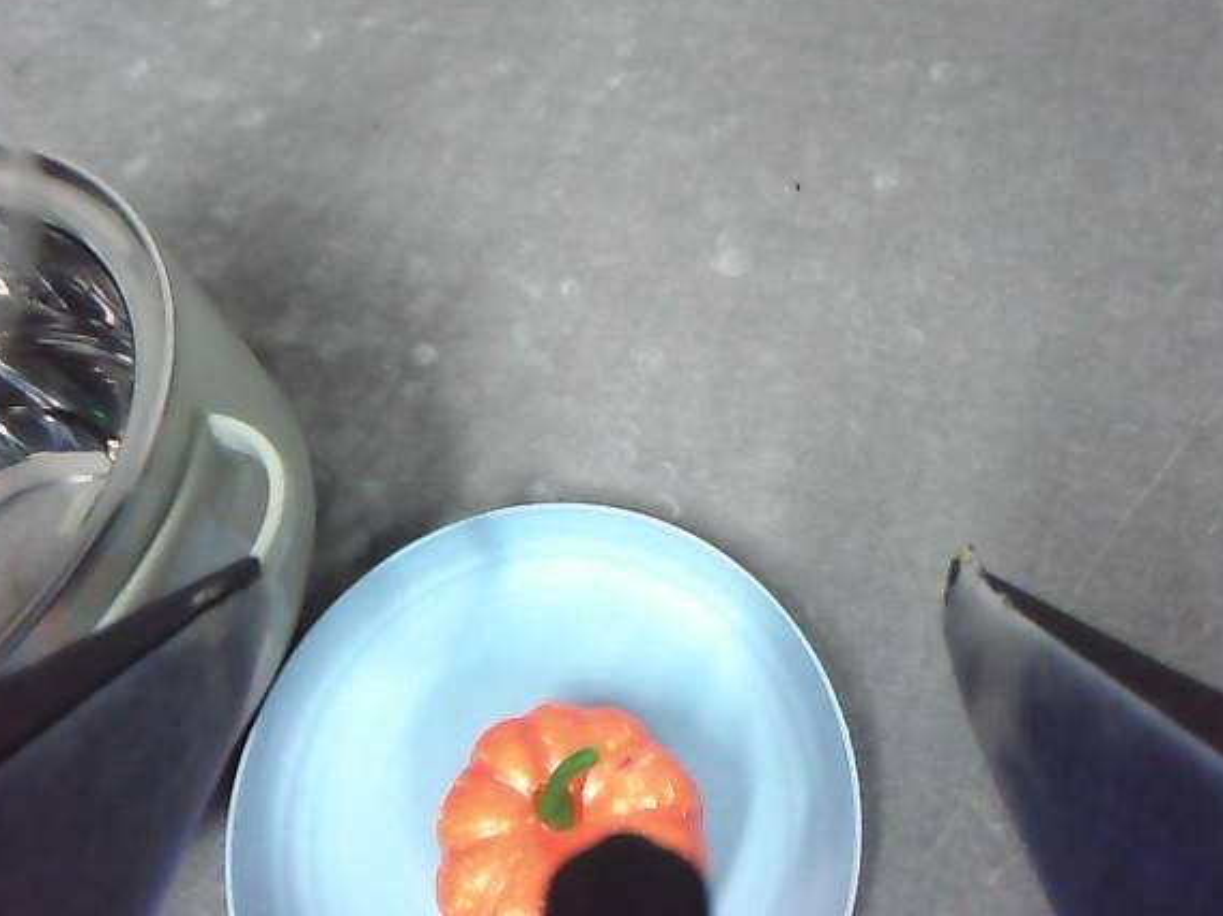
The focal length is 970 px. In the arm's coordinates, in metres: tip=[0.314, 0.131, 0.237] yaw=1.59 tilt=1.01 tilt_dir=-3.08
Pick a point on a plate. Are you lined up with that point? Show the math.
Plate: pixel (400, 745)
Where the gripper would land if it went straight down: (639, 851)
Gap right in the picture ≈ -0.085 m
Gap up in the picture ≈ 0.046 m
Picture right, in the arm's axes = (cos(yaw), sin(yaw)) = (cos(1.59), sin(1.59)) = (-0.019, 1.000)
Picture up, in the arm's axes = (-sin(yaw), cos(yaw)) = (-1.000, -0.019)
Move = gap right * picture right + gap up * picture up = -0.085 * (-0.019, 1.000) + 0.046 * (-1.000, -0.019) = (-0.044, -0.086) m
Target = tip + move = (0.314, 0.131) + (-0.044, -0.086) = (0.270, 0.045) m
Length of the move = sqrt((-0.044)^2 + (-0.086)^2) = 0.097 m
Lined up (within 0.02 m)? 0.097 >= 0.02, so no
